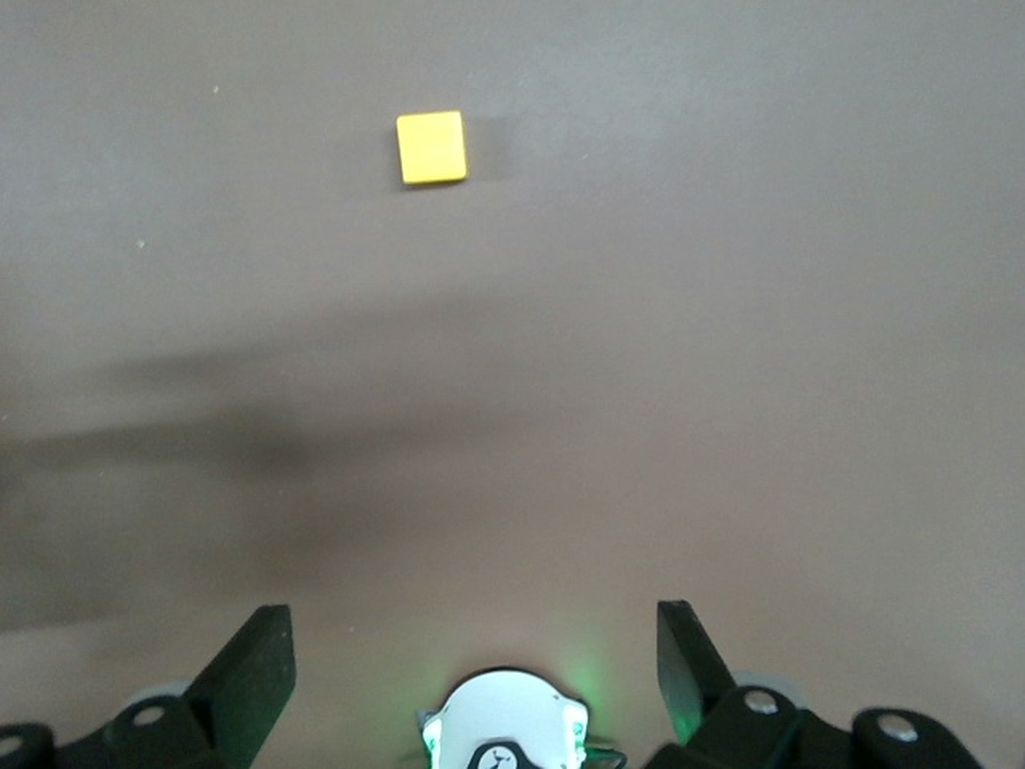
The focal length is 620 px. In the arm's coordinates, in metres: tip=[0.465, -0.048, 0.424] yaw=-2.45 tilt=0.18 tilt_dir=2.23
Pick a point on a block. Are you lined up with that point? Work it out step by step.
Block: at (431, 149)
Going straight down, the gripper lands at: (501, 316)
Gap right in the image ≈ -0.053 m
Gap up in the image ≈ 0.143 m
Image right, in the arm's axes = (cos(yaw), sin(yaw)) = (cos(-2.45), sin(-2.45)) = (-0.770, -0.638)
Image up, in the arm's axes = (-sin(yaw), cos(yaw)) = (0.638, -0.770)
Move = gap right × image right + gap up × image up = -0.053 × (-0.770, -0.638) + 0.143 × (0.638, -0.770) = (0.132, -0.076) m
Goal = tip + move = (0.465, -0.048) + (0.132, -0.076) = (0.597, -0.124) m
Distance to move = √(0.132² + (-0.076)²) = 0.152 m
Lined up (within 0.02 m)? 0.152 ≥ 0.02, so no
